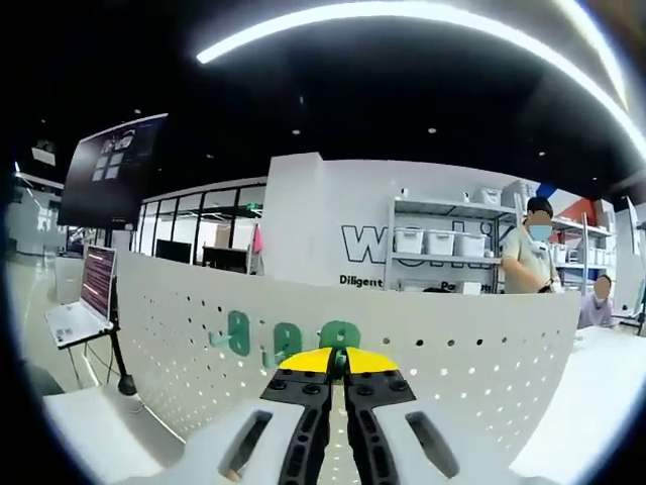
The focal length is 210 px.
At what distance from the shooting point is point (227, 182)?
12.511 feet

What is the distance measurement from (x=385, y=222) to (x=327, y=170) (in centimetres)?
107.9

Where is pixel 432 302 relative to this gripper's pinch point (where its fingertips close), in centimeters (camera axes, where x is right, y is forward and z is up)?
(5.8, 1.1, 1.7)

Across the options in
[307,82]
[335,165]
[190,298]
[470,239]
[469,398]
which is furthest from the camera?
[335,165]

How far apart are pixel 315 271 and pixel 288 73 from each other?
226.1 cm

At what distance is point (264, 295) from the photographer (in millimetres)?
167

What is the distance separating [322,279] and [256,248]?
912 mm

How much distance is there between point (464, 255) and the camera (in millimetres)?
1892

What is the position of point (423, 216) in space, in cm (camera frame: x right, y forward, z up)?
(110.3, 251.7, 39.9)

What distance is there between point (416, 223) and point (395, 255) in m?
0.819

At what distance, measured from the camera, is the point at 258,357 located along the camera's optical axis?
16.5cm

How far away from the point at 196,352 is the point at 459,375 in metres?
0.264

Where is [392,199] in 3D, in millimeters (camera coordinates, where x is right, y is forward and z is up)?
(543, 1975, 471)

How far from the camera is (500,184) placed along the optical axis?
2326 millimetres

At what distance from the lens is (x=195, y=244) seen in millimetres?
3813

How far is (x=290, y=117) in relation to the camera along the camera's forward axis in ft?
6.947

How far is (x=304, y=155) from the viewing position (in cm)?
274.7

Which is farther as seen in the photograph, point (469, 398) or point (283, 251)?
point (283, 251)

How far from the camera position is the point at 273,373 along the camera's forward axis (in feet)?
0.528

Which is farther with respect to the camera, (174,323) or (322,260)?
(322,260)

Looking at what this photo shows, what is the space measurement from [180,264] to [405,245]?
1.958m

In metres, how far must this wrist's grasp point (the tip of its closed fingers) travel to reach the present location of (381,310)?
0.030

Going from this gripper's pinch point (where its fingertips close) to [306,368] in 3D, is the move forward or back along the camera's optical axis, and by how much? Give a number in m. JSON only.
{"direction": "back", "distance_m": 0.047}

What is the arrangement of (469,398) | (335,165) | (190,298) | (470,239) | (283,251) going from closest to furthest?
(469,398) → (190,298) → (470,239) → (283,251) → (335,165)

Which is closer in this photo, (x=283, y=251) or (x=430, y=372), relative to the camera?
(x=430, y=372)

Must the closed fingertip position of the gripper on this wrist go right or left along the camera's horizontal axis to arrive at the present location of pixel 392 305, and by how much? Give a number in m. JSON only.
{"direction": "right", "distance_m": 0.029}

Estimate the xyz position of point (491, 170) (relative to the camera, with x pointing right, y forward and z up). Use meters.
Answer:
(2.351, 2.451, 1.184)
